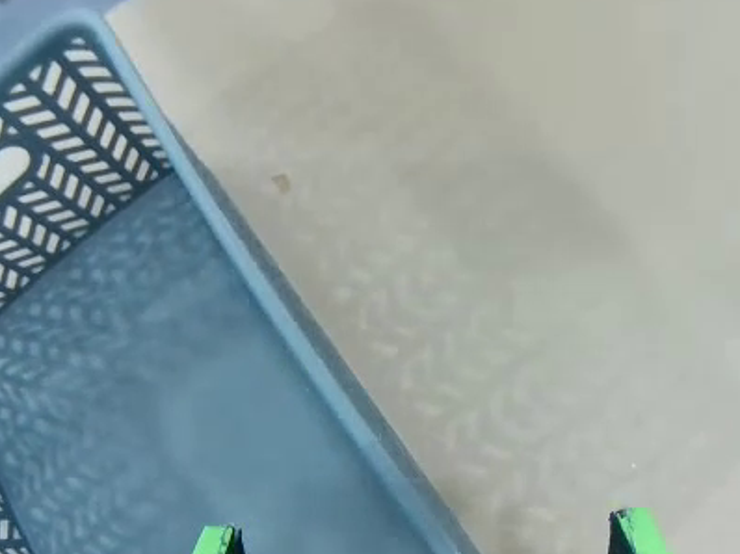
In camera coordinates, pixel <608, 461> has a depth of 0.27 m.
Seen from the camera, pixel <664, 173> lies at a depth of 0.30 m.
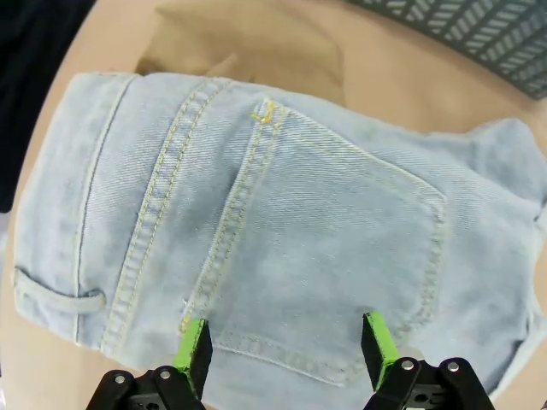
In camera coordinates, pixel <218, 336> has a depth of 0.14 m.
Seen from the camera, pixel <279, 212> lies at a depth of 0.14 m.
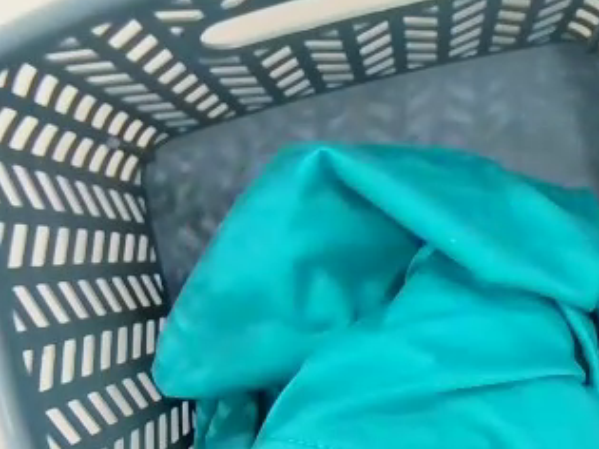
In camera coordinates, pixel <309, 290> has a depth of 0.25 m.
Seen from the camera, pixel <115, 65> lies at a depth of 0.22 m.
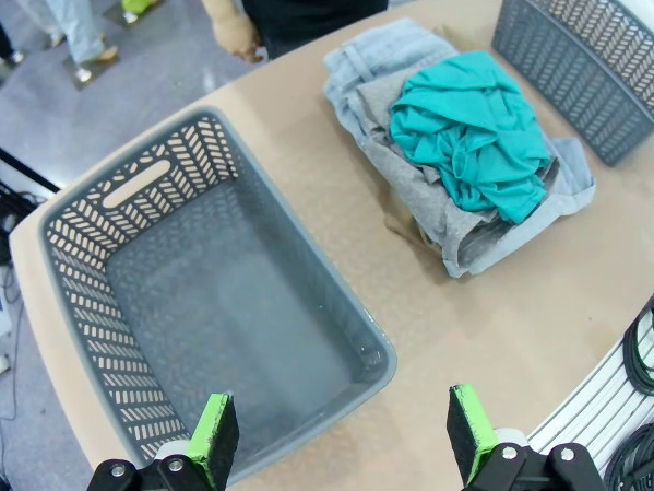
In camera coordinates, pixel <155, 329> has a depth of 0.40 m.
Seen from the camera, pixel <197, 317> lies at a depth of 0.41 m.
